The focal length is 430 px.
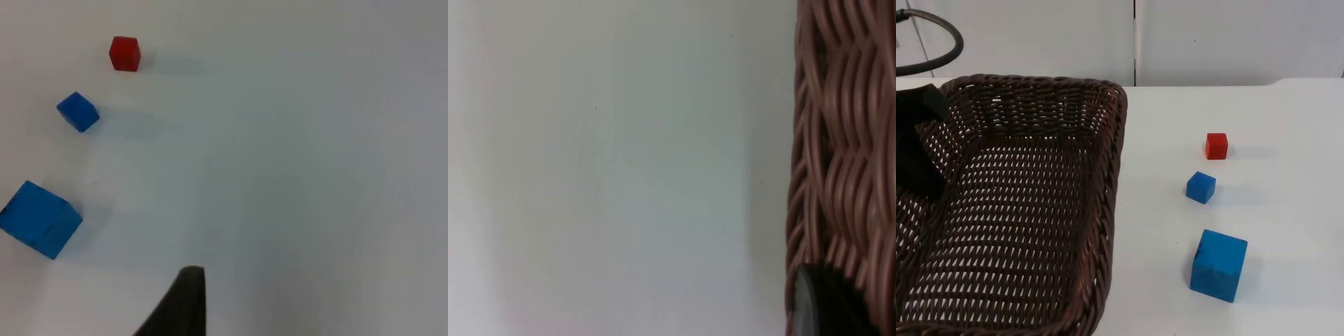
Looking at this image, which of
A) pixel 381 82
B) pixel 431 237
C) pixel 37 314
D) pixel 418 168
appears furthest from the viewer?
pixel 381 82

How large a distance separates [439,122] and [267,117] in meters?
0.200

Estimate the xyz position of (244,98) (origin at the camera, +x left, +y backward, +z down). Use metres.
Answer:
(-0.026, -0.519, -0.100)

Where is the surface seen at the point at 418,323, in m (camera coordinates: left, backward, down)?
(-0.184, -0.405, 0.135)

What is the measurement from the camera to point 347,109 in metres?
0.512

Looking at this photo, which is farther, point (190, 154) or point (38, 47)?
point (38, 47)

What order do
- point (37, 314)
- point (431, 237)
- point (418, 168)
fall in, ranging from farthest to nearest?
1. point (418, 168)
2. point (431, 237)
3. point (37, 314)

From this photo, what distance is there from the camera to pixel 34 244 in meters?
0.390

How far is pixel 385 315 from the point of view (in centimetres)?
40.8

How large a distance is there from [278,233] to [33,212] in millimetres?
238

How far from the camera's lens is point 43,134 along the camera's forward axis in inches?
19.45

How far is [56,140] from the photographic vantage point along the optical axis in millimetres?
491

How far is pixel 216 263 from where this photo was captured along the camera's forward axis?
1.405 ft

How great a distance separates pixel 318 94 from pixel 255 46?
0.106 meters

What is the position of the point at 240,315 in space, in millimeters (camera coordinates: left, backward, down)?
(-16, -408, 129)

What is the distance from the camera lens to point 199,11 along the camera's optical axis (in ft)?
1.920

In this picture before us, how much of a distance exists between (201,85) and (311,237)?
0.231 metres

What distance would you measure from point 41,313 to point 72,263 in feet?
0.173

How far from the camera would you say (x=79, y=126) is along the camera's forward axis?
0.486 metres

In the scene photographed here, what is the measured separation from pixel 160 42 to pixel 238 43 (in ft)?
0.338

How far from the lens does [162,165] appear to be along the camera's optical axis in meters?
0.477
